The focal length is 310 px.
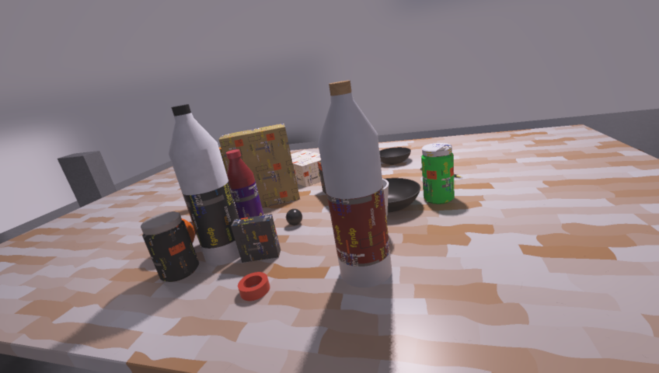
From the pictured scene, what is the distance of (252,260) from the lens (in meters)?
0.62

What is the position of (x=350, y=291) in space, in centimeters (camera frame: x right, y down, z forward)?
(3.3, 16.5, 49.8)

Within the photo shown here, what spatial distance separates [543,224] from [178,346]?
2.124ft

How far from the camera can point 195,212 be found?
0.59m

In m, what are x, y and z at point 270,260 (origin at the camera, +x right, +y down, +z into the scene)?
(-0.117, 0.146, 0.618)

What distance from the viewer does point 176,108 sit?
55.2 cm

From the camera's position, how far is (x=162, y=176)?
1.41 metres

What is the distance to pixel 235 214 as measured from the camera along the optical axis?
2.082 feet

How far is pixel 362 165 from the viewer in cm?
43.1

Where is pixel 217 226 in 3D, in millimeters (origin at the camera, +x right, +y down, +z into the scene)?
(-214, 77, 606)

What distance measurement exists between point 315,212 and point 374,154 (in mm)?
385

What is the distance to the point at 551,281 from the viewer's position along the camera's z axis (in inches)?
17.66

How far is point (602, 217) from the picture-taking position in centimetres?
57.7

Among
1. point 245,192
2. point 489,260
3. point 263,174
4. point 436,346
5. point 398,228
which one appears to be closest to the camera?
point 436,346

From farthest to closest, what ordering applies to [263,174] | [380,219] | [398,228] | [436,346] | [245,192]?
[263,174] > [245,192] > [398,228] > [380,219] > [436,346]

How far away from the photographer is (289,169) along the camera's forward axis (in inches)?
33.85

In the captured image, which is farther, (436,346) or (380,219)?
(380,219)

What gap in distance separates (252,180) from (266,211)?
15.6 cm

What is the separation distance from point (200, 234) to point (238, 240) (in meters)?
0.08

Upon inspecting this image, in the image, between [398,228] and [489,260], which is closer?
[489,260]

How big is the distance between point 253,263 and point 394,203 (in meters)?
0.32

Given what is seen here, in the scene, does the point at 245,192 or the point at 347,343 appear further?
the point at 245,192

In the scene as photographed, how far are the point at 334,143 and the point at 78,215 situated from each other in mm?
1094
